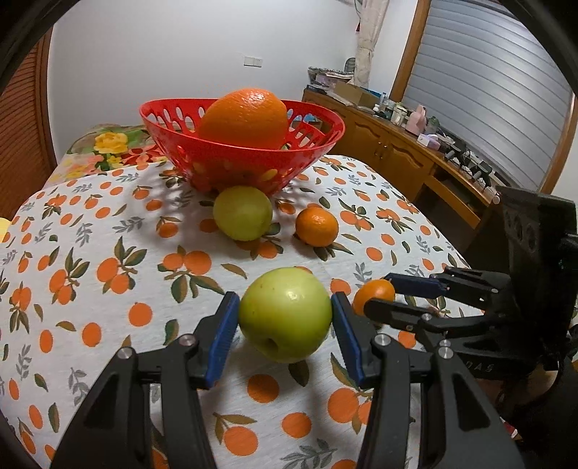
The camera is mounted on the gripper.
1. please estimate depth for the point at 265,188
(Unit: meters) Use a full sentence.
From the look of it, the point at 265,188 is 0.225 m from the camera.
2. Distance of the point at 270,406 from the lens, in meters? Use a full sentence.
The point at 270,406 is at a depth of 0.112 m.
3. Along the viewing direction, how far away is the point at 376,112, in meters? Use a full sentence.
The depth of the point at 376,112 is 1.460 m.
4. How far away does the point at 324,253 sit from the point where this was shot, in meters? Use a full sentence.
The range from the camera to the point at 324,253 is 0.222 m.
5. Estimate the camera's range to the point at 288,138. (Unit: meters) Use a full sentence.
Measured from the camera, the point at 288,138 is 0.316 m away.
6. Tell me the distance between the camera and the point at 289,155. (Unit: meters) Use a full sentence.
The distance from the camera to the point at 289,155 comes out to 0.173 m.
